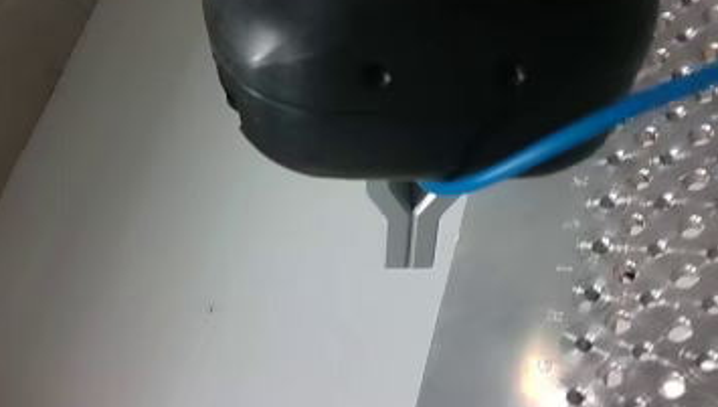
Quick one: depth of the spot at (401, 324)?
About 43.1 inches
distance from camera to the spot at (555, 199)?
About 10.3 inches
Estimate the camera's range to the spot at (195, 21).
About 79.2 inches
